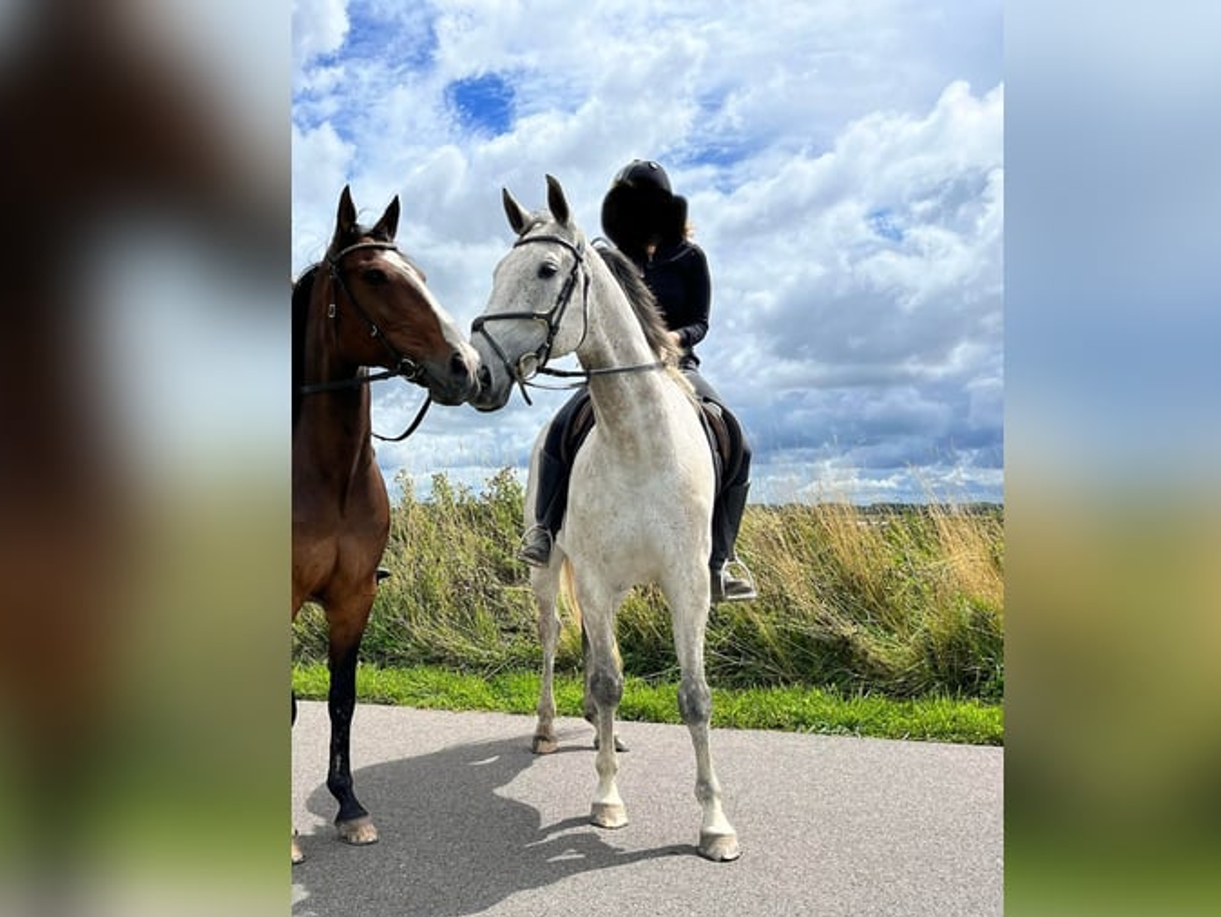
How distant is the brown horse located at x=339, y=444 from the riding boot located at x=546, y=510? (Unit: m) Round it.
Answer:
0.9 m
The brown horse or the riding boot located at x=546, y=510, which one's closer?
Answer:
The brown horse
I'd like to know the width of the rider. (Unit: m) Round it.
Answer:
0.5 m
What's the range from the camera to the rider? (Unit: m) Round it.
Answer:
4.2 m
